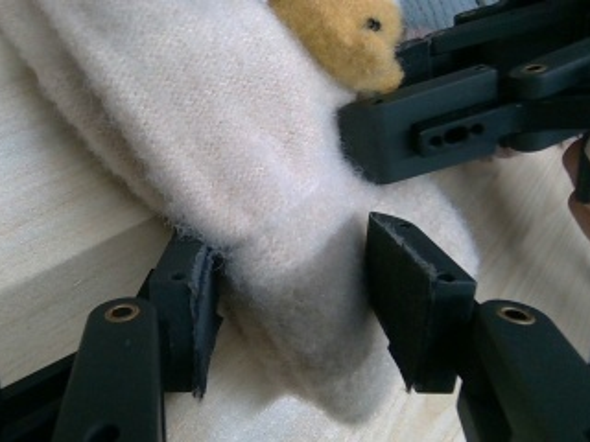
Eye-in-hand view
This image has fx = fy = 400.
### Which is farther out, the spot at pixel 412,398 or the spot at pixel 343,323?
I'd go with the spot at pixel 412,398.

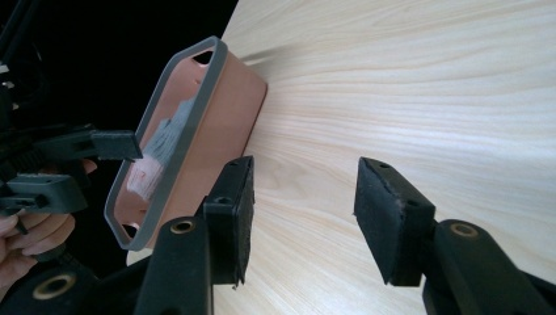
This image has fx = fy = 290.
### Which is farther out, the spot at pixel 26,166 or the spot at pixel 522,135?
I'd go with the spot at pixel 26,166.

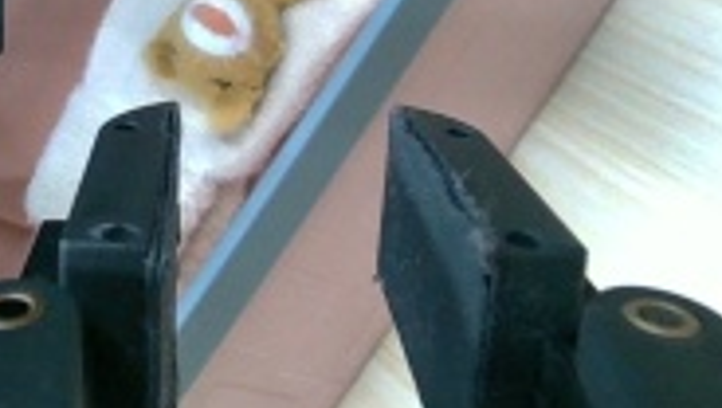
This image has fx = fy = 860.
### Which is farther out, the spot at pixel 519,202 or the spot at pixel 512,103?
I'd go with the spot at pixel 512,103.

